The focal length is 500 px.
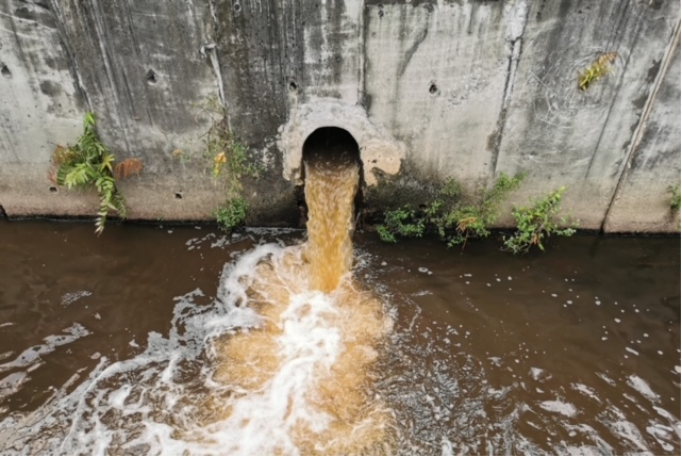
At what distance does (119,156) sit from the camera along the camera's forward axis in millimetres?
6273

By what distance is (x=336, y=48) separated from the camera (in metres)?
5.38

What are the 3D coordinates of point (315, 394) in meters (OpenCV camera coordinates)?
(-0.25, 1.62, 4.90)

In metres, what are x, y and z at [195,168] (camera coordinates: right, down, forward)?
(-1.84, -0.75, 6.34)

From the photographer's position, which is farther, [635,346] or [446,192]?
[446,192]

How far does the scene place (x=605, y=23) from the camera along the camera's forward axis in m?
5.18

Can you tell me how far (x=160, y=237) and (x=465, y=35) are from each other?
178 inches

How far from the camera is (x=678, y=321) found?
564 cm

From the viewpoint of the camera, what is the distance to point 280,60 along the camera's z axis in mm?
5473

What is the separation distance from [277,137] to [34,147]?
307 centimetres

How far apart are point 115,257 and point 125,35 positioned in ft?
8.83

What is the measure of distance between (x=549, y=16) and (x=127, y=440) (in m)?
5.80

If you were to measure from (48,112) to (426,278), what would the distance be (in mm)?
4939

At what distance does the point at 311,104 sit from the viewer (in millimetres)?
5773

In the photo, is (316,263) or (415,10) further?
(316,263)

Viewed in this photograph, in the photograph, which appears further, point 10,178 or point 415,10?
point 10,178

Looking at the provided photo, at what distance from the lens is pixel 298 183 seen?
6402 mm

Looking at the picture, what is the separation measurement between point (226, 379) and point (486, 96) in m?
4.15

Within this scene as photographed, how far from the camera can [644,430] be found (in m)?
4.62

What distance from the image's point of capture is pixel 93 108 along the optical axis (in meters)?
5.93

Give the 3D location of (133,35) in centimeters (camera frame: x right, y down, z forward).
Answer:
(-223, -207, 541)
